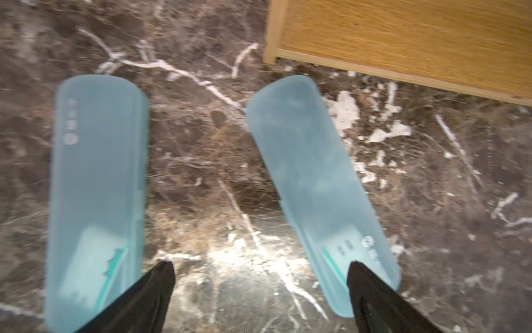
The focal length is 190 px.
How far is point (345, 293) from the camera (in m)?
0.184
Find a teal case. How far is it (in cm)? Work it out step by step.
Location: (102, 108)
Edge pixels: (50, 202), (144, 207)
Span in the image = sqrt((144 - 50)^2 + (207 - 202)^2) = 94 px
Real span ≈ 8.0 cm
Distance = focal length * real span / span in the image = 190 * 8.0 / 94 = 16.2 cm
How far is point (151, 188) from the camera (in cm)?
18.3
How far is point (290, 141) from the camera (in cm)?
19.1
